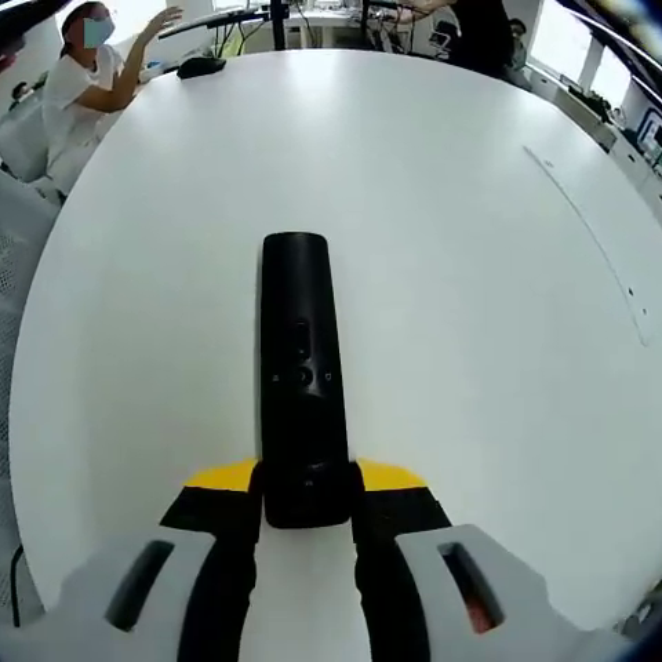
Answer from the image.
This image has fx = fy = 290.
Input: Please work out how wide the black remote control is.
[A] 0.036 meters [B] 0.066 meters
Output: [A]
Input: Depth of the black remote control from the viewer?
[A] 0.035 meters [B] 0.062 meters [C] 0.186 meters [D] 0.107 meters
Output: [D]
